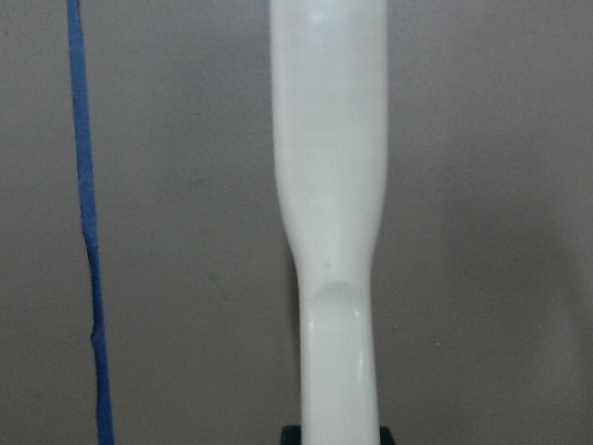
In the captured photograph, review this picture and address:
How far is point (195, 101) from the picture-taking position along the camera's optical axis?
26.3 centimetres

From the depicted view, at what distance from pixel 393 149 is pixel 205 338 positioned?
15.9 centimetres

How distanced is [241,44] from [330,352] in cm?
20.1

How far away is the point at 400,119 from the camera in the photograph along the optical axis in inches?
9.99

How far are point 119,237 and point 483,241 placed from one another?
0.716ft

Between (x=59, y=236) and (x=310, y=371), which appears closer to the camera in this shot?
(x=310, y=371)

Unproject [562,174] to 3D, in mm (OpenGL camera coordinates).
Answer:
(153, 27, -246)

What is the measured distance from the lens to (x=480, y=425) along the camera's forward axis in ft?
0.804

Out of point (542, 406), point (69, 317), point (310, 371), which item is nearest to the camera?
point (310, 371)

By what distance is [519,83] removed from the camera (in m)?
0.249

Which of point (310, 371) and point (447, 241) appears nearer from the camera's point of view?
point (310, 371)

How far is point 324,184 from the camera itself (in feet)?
0.452

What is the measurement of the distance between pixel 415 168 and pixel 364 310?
0.137m

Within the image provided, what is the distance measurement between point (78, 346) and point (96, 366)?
0.017 meters

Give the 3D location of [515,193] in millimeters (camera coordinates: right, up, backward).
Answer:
(126, 16, -248)

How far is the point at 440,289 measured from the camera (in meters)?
0.249

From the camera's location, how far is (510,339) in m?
0.246

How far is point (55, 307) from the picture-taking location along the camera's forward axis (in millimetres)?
266

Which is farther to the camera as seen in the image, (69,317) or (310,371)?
(69,317)

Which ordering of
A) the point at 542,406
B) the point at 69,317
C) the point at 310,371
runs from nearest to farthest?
the point at 310,371 → the point at 542,406 → the point at 69,317

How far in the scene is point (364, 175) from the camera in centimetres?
14.1

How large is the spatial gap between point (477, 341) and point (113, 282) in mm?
220

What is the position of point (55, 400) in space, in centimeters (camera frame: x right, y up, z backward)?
(-15.0, -11.1, -26.4)
